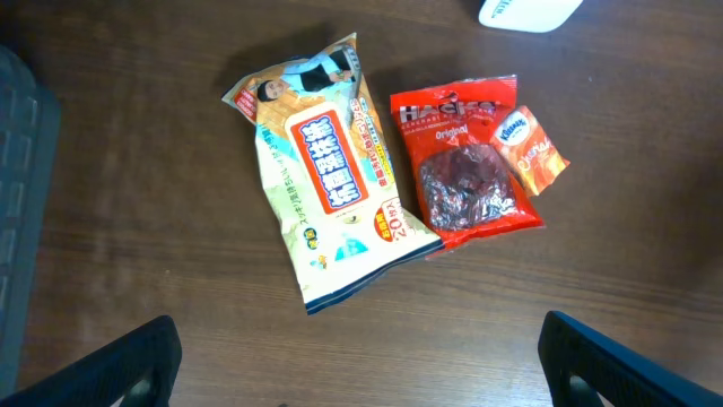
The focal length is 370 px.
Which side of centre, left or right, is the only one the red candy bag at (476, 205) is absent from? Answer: left
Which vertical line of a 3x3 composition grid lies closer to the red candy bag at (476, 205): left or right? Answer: right
